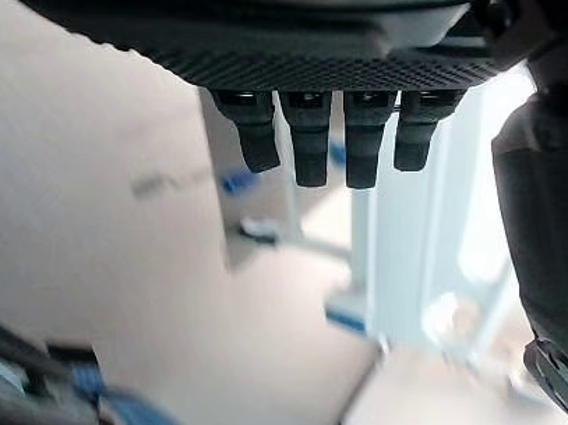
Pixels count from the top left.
camera-nearest of the spot at (357, 179) and the spot at (131, 32): The spot at (131, 32)
camera-to-spot at (384, 57) distance: 7 cm
camera range to the spot at (193, 64): 7 cm
range offset the spot at (229, 84) behind the spot at (327, 42): 2 cm
depth of the spot at (302, 78): 8 cm
direct distance the spot at (193, 64)–the spot at (384, 57): 3 cm
